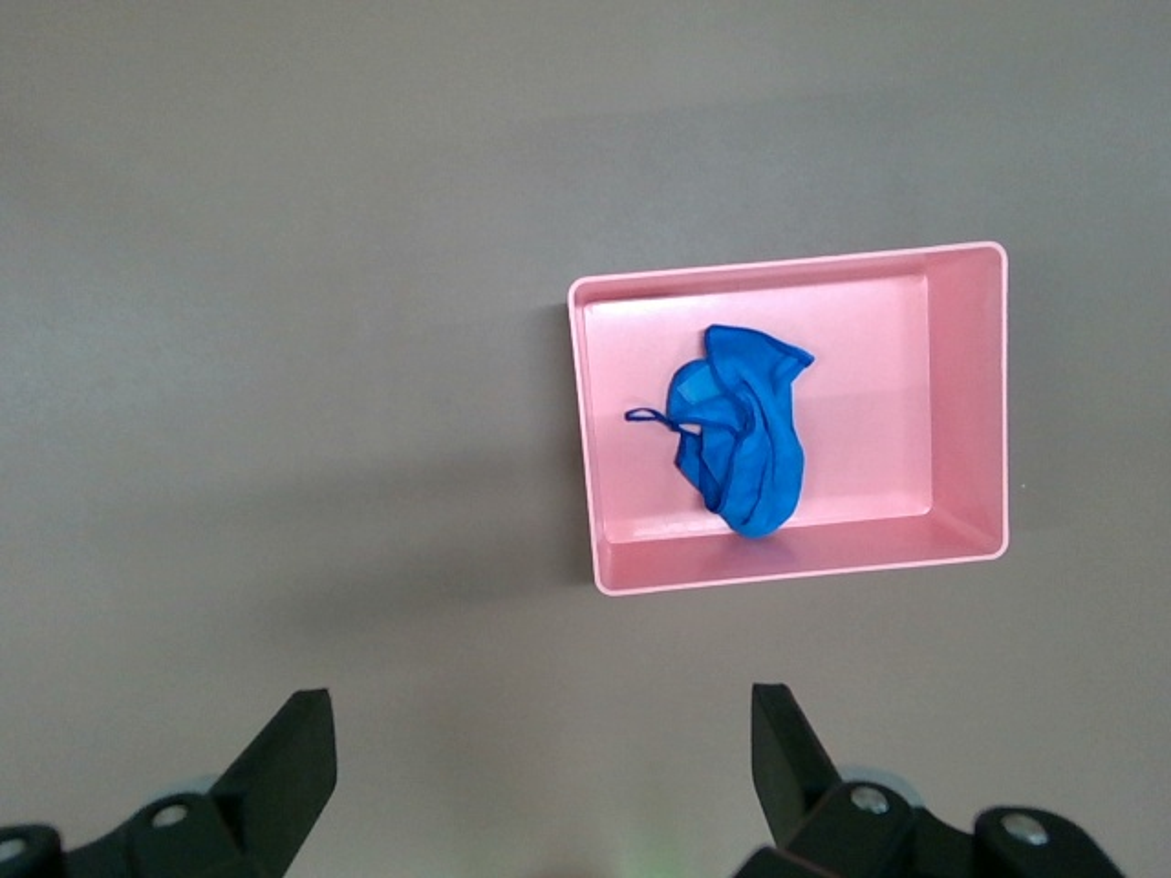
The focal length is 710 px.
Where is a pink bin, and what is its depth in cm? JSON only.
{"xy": [968, 403], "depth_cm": 56.4}
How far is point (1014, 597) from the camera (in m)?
0.654
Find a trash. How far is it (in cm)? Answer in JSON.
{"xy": [741, 430], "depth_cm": 59.4}
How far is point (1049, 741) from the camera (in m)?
0.677
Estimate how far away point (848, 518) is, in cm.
63.9
